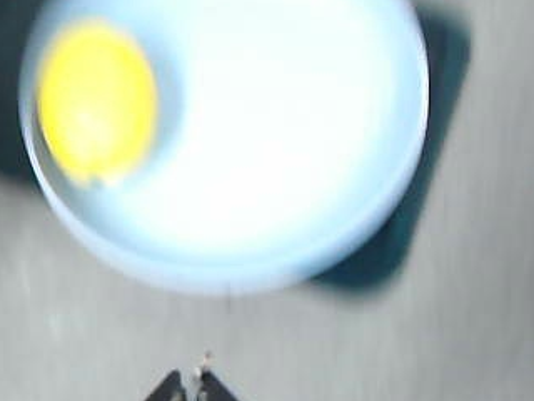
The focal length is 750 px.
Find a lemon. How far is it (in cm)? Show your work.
Position in the image: (97, 96)
Endpoints: (92, 20), (102, 181)
Size in pixels = √((102 − 92)² + (181 − 20)²) = 161 px
Actual size ≈ 7.6 cm
Distance from the camera = focal length × actual size ÷ size in pixels = 750 × 7.6 ÷ 161 = 35.4 cm
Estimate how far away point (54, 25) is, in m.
0.396
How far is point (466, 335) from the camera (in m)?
0.352
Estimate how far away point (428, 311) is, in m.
0.358
